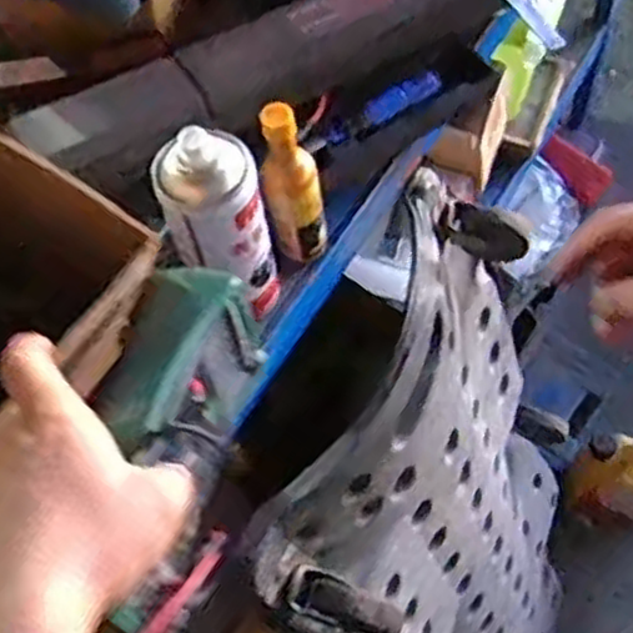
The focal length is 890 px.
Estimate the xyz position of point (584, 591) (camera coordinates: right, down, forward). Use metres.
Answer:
(0.433, 0.442, 1.396)

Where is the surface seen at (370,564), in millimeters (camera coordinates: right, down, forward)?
(47, 214, 764)

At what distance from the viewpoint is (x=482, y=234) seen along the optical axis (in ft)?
2.814

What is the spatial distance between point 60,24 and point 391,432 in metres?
0.422

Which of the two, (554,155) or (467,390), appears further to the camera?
(554,155)

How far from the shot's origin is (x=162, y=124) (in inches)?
27.82

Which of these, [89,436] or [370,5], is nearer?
[89,436]

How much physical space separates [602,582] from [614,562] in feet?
0.131

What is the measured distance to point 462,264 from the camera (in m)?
0.894

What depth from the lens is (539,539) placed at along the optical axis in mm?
1222

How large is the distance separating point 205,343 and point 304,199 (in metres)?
0.211

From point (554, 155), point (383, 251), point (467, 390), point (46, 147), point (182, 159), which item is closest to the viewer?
point (182, 159)

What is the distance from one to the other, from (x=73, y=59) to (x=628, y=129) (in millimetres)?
1532

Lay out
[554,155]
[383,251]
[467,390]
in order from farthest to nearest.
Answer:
[554,155] > [383,251] > [467,390]

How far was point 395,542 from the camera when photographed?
78.8 cm

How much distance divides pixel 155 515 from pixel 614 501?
1.233 meters

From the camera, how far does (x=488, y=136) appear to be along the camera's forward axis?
1.187 meters

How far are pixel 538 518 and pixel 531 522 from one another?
0.026 m

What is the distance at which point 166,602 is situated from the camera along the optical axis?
0.449 meters

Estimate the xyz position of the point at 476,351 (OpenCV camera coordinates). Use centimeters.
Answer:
(16.6, 3.6, 90.4)

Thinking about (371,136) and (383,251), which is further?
(383,251)

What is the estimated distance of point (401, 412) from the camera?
28.51 inches

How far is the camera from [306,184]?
0.672 meters
